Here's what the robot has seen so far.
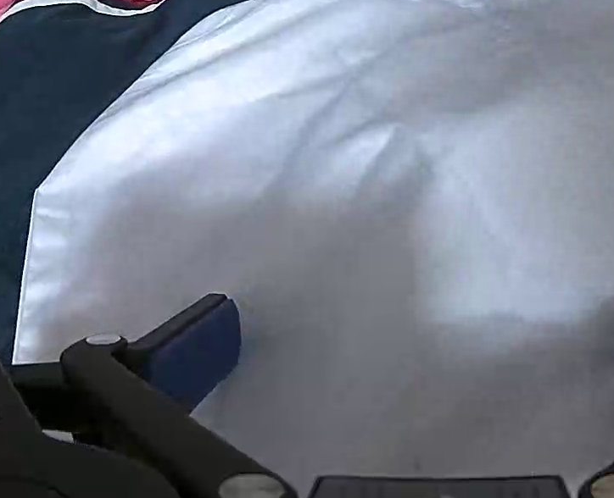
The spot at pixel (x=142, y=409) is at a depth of 9 centimeters.
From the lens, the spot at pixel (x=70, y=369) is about 9 centimeters away.
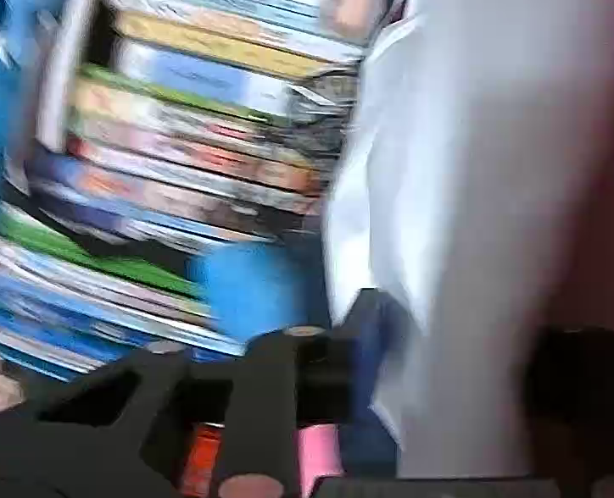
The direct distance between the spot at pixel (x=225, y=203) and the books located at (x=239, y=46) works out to 11 centimeters.
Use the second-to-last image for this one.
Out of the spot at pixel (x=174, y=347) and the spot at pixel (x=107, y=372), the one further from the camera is the spot at pixel (x=174, y=347).
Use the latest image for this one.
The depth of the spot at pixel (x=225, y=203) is 45 centimeters.
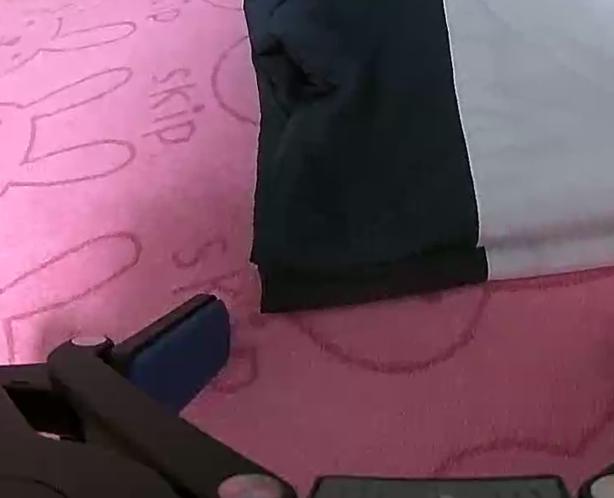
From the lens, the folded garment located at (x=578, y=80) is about 17 centimeters away.
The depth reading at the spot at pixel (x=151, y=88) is 25 centimeters.
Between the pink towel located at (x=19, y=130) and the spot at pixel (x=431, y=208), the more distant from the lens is the pink towel located at (x=19, y=130).
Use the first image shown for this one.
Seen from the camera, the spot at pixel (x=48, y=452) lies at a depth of 7 centimeters.
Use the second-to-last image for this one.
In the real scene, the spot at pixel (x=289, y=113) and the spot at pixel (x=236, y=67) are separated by 5 centimeters, point to point.
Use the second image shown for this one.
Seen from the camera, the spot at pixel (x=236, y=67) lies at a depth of 45 centimeters.
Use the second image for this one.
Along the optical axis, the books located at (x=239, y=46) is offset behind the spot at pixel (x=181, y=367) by 35 centimeters.
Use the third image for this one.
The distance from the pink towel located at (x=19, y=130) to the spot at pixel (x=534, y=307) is 20 centimeters.
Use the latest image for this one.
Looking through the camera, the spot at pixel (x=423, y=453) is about 13 centimeters away.
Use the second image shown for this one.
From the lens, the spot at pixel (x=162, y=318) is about 43 centimeters away.
